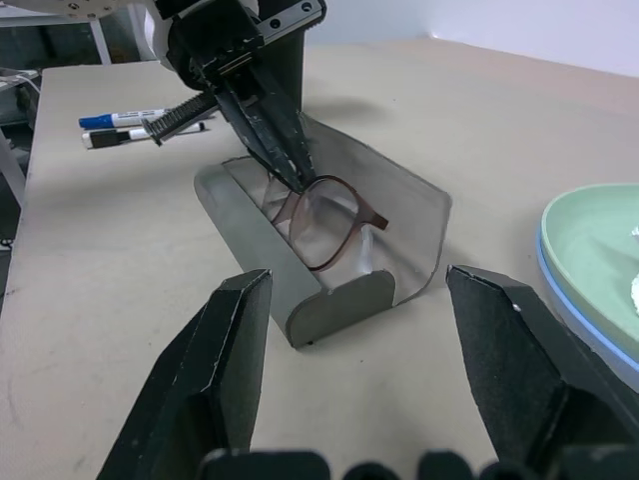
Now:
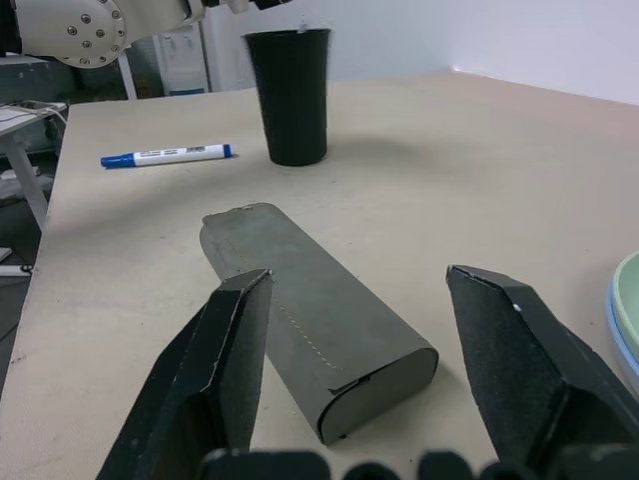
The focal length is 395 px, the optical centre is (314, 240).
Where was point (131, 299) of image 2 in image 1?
[116, 244]
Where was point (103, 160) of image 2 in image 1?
[81, 121]
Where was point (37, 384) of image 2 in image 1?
[33, 315]
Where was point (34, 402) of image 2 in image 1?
[31, 329]
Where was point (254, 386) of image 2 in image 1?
on the gripper
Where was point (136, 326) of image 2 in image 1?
[122, 266]
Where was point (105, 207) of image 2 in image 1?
[86, 165]
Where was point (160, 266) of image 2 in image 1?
[143, 216]
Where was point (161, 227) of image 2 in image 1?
[142, 182]
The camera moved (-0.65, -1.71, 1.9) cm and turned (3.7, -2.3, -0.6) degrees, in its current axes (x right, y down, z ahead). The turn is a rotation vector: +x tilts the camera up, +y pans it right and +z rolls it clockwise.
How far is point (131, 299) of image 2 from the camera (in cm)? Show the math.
In image 1: (116, 244)
Lens distortion: small
With the camera's turn undone = (116, 244) rotated by (-3.7, 2.3, 0.6) degrees = (135, 267)
Shift in y = 267 - 299 = -32 px
Pixels from centre = 267 - 240 = 27 px
Depth = (focal length * move down - pixels from centre * move ahead) / shift = (395 * (-1.71) - 27 * 1.9) / (-32) = (-675.45 - 51.3) / (-32) = -726.75 / (-32) = 22.7 cm
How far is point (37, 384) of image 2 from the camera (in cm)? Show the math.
In image 1: (33, 315)
Lens distortion: small
With the camera's turn undone = (33, 315) rotated by (-3.7, 2.3, 0.6) degrees = (52, 337)
Shift in y = 337 - 384 = -47 px
Pixels from centre = 337 - 240 = 97 px
Depth = (focal length * move down - pixels from centre * move ahead) / shift = (395 * (-1.71) - 97 * 1.9) / (-47) = (-675.45 - 184.3) / (-47) = -859.75 / (-47) = 18.3 cm
